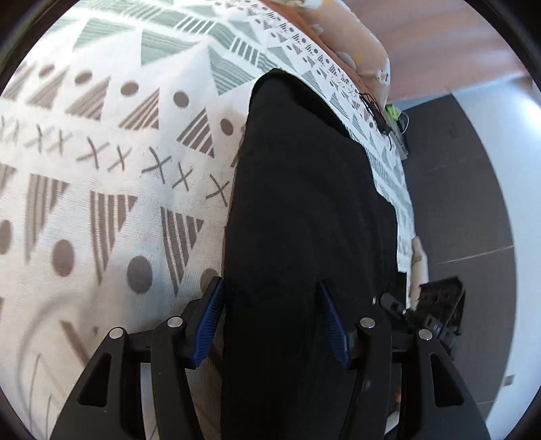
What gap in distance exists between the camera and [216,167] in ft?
0.452

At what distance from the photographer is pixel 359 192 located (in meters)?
0.173

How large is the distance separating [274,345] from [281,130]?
143mm

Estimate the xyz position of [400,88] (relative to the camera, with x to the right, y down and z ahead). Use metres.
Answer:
(0.920, -0.992, 0.993)

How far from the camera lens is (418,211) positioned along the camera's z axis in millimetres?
1293

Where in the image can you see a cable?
[375,115]

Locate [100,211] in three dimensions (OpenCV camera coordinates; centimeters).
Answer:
(-8.6, -1.0, 8.0)

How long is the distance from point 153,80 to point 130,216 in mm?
109

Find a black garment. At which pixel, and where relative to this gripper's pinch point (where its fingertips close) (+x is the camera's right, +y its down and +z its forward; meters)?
(304,210), offset (0.024, -0.048, 0.005)

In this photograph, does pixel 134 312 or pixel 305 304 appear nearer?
pixel 134 312

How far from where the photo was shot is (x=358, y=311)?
8.1 cm

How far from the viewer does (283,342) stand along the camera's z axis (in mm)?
105

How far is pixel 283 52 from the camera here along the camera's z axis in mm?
261

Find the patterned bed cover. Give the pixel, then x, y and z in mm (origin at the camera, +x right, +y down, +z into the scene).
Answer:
[101,169], at (-91, -33, 82)

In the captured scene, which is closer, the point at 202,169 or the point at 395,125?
the point at 202,169

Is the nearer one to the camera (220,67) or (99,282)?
(99,282)

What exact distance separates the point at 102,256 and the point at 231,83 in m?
0.187

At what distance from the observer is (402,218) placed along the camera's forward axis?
49.6 cm

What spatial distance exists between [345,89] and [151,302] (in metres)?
0.576

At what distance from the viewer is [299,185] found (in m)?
0.137
